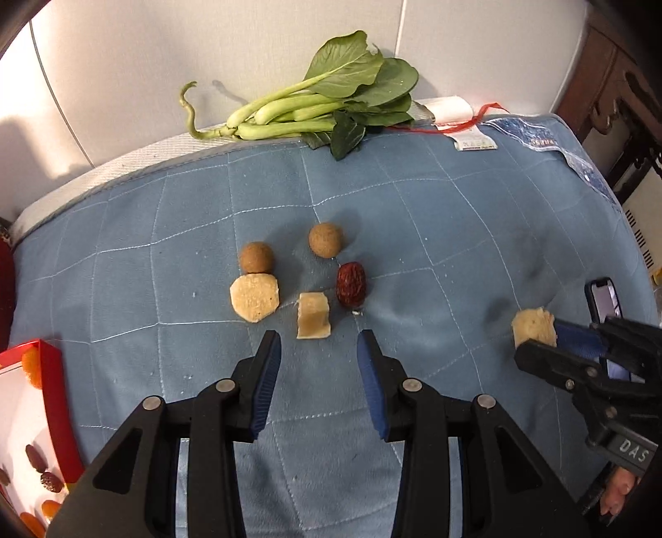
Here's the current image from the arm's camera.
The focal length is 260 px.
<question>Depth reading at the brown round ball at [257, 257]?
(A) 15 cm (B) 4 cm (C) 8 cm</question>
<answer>A</answer>
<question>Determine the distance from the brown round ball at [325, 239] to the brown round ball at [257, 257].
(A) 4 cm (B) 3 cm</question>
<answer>A</answer>
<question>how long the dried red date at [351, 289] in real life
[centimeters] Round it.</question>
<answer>3 cm</answer>
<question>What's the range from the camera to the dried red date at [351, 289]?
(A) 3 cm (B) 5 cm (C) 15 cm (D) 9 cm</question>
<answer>C</answer>
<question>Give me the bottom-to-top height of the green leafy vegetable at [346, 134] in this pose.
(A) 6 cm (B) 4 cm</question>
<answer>B</answer>
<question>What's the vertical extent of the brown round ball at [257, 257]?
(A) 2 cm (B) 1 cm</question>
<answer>A</answer>
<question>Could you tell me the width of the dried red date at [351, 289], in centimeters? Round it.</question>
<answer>2 cm</answer>
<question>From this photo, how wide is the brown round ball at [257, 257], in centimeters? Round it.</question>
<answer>2 cm</answer>
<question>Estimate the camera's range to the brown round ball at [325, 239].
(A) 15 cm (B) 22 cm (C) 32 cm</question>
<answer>A</answer>
